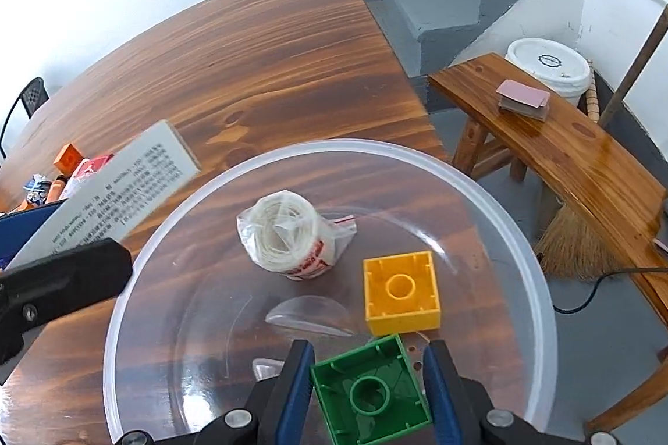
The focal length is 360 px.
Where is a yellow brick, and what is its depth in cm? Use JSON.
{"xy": [402, 292], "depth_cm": 16.0}
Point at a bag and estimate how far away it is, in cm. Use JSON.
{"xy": [284, 240], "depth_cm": 16.3}
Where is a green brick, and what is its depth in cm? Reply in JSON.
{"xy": [372, 400], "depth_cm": 10.6}
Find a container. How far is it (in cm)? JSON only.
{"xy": [142, 263], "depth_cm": 18.0}
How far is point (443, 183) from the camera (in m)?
0.172
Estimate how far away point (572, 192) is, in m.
0.544
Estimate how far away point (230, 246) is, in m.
0.213
